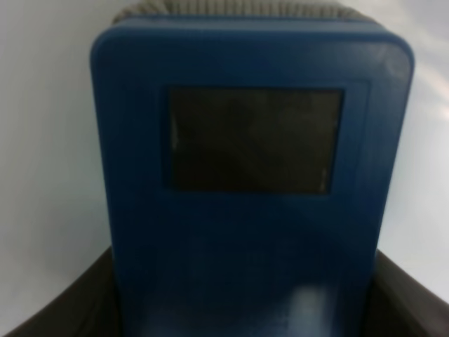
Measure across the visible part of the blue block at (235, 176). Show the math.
True size ≈ 5.4 cm
Edges: (104, 176), (390, 176)
Apparent size = 390 - 104 = 286 px
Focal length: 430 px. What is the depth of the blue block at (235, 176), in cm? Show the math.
Distance from the camera = focal length × true size / apparent size = 430 × 5.4 / 286 = 8.1 cm
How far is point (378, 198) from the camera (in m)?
0.083
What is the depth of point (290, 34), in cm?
7.1
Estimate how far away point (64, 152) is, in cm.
13.1
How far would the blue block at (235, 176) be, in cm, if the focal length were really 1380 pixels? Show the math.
Distance from the camera = focal length × true size / apparent size = 1380 × 5.4 / 286 = 26.1 cm
